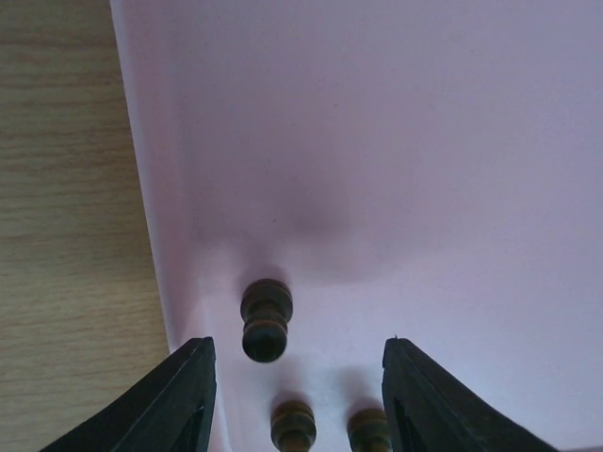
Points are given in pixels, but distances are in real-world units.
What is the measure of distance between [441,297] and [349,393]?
1.74 inches

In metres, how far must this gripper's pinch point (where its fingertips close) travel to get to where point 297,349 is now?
0.023

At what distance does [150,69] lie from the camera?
0.096 m

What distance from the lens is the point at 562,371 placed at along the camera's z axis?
127 millimetres

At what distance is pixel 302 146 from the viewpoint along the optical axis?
104mm

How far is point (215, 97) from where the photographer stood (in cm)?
9.9

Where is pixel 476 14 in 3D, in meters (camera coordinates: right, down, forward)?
(0.048, -0.058, 0.099)

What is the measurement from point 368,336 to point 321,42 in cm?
8.8

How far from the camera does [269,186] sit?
10.6 centimetres

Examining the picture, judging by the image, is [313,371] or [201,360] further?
[313,371]

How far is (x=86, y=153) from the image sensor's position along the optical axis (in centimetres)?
10.2

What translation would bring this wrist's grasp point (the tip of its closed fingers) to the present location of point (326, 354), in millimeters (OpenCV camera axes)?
(8, 7, 24)

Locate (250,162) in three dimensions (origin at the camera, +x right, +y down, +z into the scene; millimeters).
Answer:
(-13, -18, 104)

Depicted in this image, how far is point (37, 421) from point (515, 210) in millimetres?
168

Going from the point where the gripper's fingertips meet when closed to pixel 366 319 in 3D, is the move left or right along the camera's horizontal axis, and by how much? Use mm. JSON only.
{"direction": "right", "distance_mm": 21}

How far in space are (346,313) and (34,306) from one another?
0.096 metres

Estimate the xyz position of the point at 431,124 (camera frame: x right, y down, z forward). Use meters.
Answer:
(0.038, -0.029, 0.105)

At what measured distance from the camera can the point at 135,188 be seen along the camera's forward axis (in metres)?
0.105

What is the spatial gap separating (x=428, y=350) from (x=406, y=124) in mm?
73

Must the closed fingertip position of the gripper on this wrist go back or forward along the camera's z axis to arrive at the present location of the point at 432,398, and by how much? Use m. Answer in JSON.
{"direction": "back", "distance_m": 0.033}

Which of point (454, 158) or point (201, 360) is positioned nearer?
point (201, 360)

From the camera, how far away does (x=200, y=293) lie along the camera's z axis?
111mm

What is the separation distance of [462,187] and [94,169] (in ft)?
0.350

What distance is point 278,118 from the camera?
0.333ft

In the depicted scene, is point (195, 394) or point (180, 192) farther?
point (180, 192)
